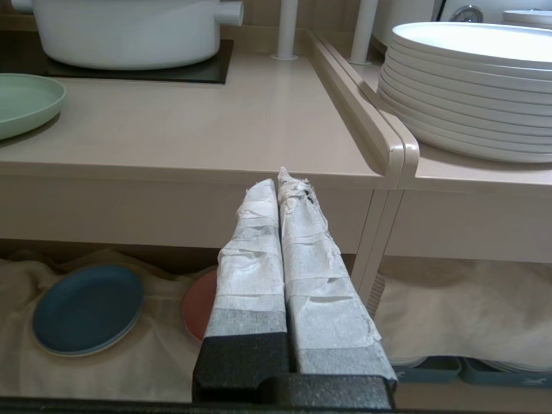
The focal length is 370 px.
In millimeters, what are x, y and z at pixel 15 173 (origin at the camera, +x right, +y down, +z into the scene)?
(-222, -29, 297)

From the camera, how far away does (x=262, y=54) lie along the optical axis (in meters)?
0.68

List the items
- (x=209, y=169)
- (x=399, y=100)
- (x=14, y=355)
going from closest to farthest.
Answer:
(x=209, y=169) → (x=399, y=100) → (x=14, y=355)

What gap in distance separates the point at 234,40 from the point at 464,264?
1.880 feet

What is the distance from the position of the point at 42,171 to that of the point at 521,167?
1.428 ft

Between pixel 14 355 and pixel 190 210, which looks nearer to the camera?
pixel 190 210

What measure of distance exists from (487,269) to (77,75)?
64.6cm

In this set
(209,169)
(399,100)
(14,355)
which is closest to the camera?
(209,169)

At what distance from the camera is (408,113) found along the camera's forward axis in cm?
38.2

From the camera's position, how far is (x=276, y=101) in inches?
18.12

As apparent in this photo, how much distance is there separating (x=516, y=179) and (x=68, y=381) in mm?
644

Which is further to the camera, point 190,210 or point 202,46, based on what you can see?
point 202,46

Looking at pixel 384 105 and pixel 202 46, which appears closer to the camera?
pixel 384 105

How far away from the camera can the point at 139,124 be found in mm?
381

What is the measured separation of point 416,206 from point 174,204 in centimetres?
22.1

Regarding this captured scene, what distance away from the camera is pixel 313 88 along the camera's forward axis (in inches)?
19.96

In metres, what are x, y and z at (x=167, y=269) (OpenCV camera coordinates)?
(-0.230, 0.132, 0.765)

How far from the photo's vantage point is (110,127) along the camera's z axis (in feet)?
1.22

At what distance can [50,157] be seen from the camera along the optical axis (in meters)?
0.31

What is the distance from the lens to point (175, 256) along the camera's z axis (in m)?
0.76

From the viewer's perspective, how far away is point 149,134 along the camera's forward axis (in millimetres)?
361

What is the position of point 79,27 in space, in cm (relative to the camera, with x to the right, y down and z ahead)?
(-27.3, -24.9, 49.0)

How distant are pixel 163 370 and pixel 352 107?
48.9 centimetres
